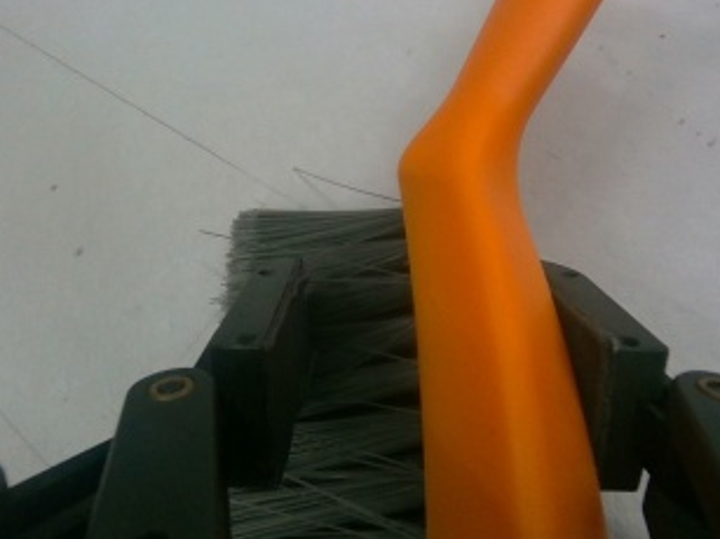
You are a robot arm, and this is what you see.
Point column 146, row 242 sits 14.9cm from the camera.
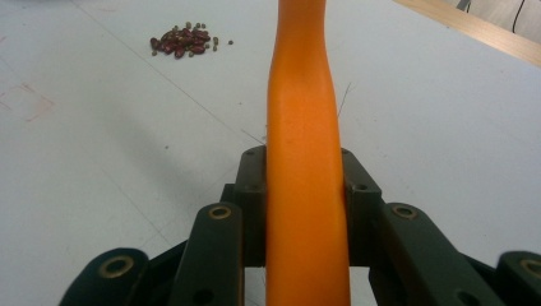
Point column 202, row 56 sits 27.8cm from the camera.
